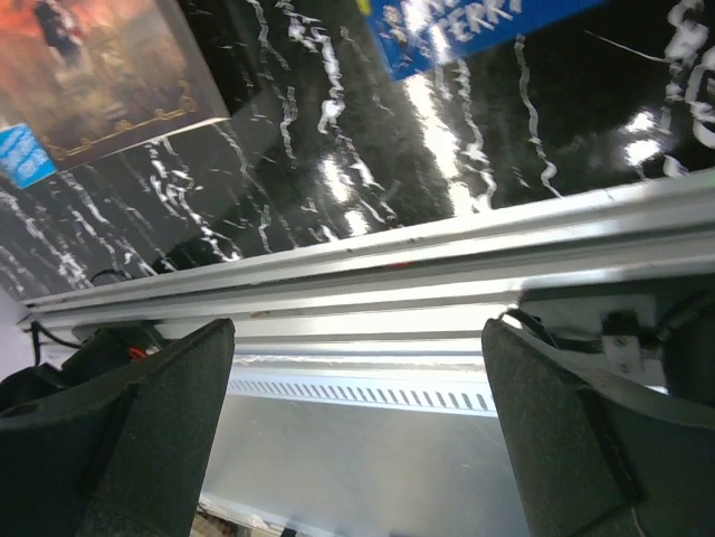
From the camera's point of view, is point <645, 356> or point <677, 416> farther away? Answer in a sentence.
In terms of distance to the camera, between point <677, 416> and point <645, 356> the larger belongs to point <645, 356>.
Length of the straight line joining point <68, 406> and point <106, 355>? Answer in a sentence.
In the real scene, point <68, 406> and point <106, 355> are separated by 0.519 metres, point to point.
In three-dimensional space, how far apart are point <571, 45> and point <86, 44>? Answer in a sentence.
The vector from point <571, 45> to point <86, 44> has a length of 0.254 metres.
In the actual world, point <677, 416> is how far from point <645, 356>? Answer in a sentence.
The distance separating point <677, 416> and point <645, 356> is roughly 0.201 metres.
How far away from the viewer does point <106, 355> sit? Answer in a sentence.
The distance from the camera to point <106, 355> is 0.523 metres.
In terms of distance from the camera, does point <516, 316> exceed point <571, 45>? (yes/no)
Yes.
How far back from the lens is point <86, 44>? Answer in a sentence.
Measured from the camera, point <86, 44> is 0.245 metres away.
